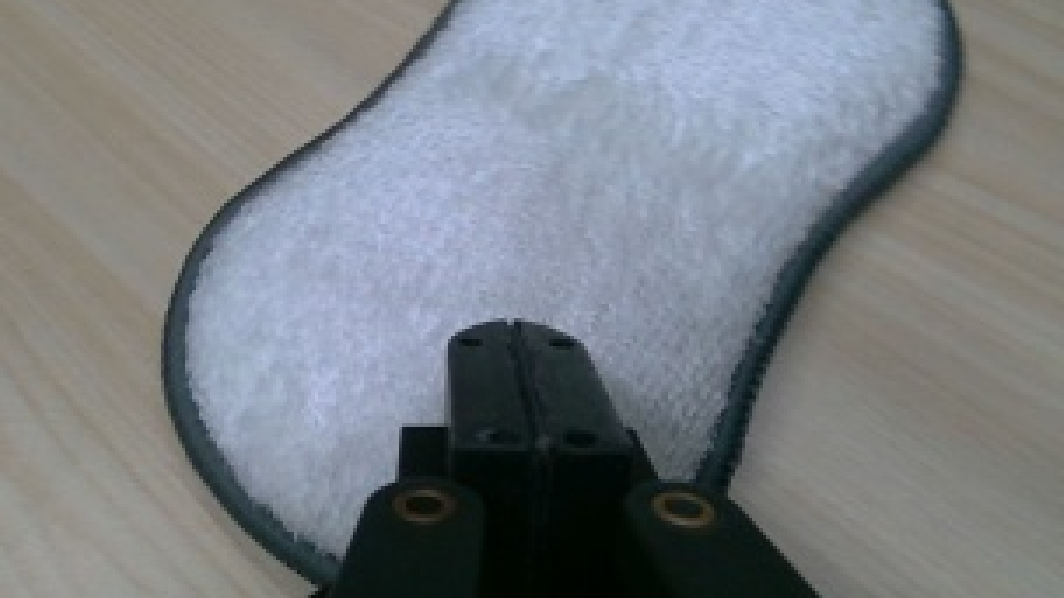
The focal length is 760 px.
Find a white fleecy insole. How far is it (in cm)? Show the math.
Location: (673, 85)
Edges: (401, 75), (747, 401)
Apparent span = √((747 - 401)² + (401 - 75)²) = 475 px
Physical span ≈ 9.6 cm
Distance = focal length × physical span / apparent span = 760 × 9.6 / 475 = 15.4 cm
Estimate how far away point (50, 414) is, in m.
0.14
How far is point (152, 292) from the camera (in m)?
0.15
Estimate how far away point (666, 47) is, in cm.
15.4
